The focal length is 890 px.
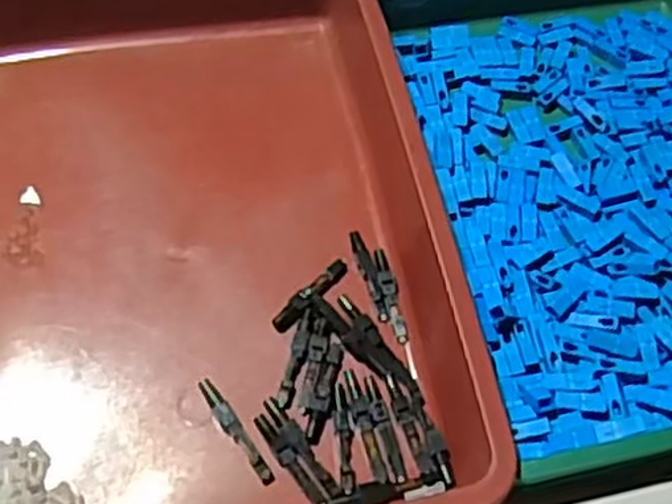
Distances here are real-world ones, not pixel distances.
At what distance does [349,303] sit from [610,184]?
0.169 m

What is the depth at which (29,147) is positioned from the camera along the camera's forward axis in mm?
514

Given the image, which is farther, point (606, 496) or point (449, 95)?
point (449, 95)

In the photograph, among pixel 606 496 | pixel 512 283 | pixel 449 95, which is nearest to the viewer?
pixel 606 496

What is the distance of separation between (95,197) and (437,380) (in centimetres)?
21.3

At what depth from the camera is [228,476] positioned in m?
0.431

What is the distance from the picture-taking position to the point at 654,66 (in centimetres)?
54.6

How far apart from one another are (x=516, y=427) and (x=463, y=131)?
0.185 m

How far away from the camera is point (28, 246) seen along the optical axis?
0.485m

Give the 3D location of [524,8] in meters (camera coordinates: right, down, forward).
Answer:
(0.124, -0.161, 0.574)

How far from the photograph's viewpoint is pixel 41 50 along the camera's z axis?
546 mm

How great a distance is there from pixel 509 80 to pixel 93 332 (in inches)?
11.26

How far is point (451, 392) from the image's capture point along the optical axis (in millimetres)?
451

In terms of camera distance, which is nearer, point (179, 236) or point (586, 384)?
point (586, 384)

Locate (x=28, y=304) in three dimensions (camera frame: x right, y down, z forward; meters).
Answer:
(-0.156, 0.026, 0.470)

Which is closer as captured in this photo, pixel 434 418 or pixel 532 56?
pixel 434 418

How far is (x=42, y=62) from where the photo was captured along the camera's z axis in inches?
21.27

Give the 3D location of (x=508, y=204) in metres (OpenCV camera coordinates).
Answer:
(0.099, -0.027, 0.502)

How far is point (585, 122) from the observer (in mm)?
530

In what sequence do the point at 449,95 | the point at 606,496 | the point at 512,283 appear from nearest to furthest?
the point at 606,496 < the point at 512,283 < the point at 449,95

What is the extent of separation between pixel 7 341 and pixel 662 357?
0.328 metres

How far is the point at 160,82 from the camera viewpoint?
0.545 metres

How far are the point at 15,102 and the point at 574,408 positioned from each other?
0.355 m
